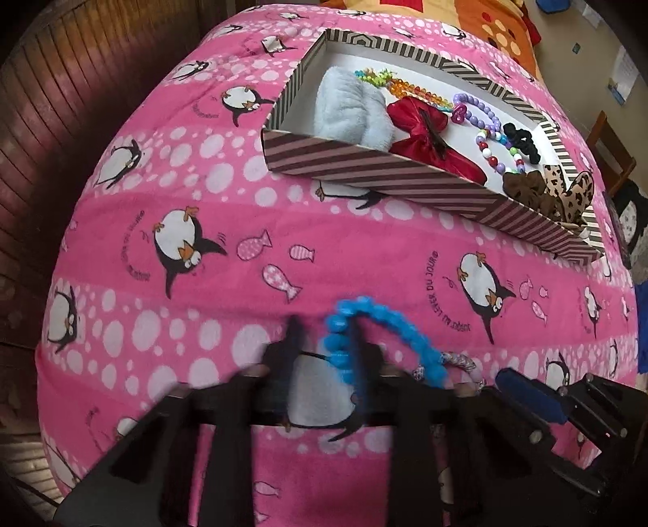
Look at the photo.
<question>How far back from the lens is the surface at (179, 283)? Answer in millimetres. Return JSON.</question>
<answer>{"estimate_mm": 123}</answer>
<question>How far back from the lens is the surface at (471, 355)? Answer in millimetres. Return JSON.</question>
<answer>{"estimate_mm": 123}</answer>
<question>How far back from the lens is the surface at (299, 243)? Answer in millimetres. Return JSON.</question>
<answer>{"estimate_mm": 138}</answer>
<question>How far back from the lens is the surface at (192, 234)? Answer in millimetres. Return JSON.</question>
<answer>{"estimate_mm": 133}</answer>
<question>How far back from the lens is the surface at (213, 93)? Answer in millimetres. Return JSON.</question>
<answer>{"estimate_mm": 176}</answer>
